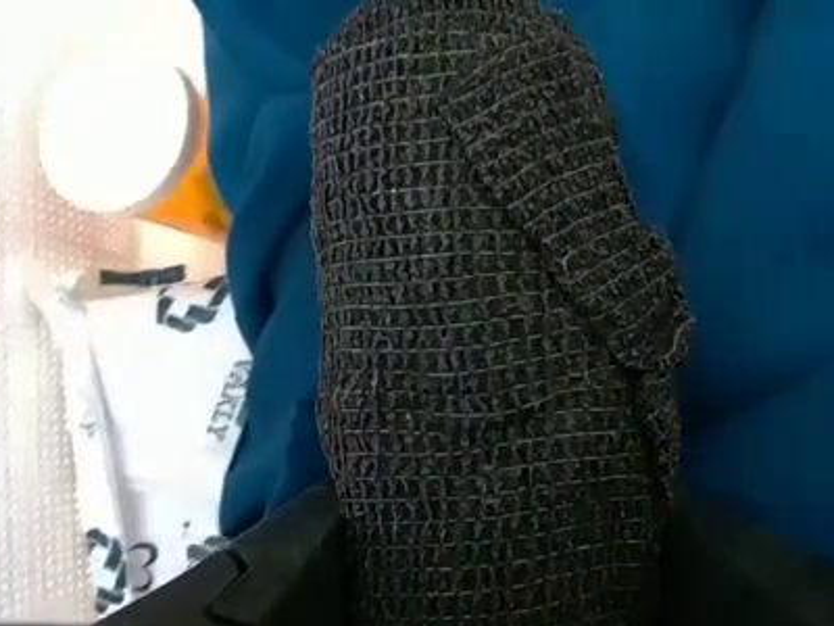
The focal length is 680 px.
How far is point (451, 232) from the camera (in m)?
0.082
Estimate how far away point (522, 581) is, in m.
0.079
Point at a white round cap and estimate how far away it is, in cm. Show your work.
Position in the image: (117, 126)
Opposite edges: (118, 57), (118, 211)
Size in pixels = 211 − 57 = 154 px
Actual size ≈ 4.1 cm
Depth = focal length × actual size ÷ size in pixels = 680 × 4.1 ÷ 154 = 18.1 cm
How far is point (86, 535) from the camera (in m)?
0.188
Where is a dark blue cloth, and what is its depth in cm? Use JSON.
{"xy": [816, 299], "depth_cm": 11.8}
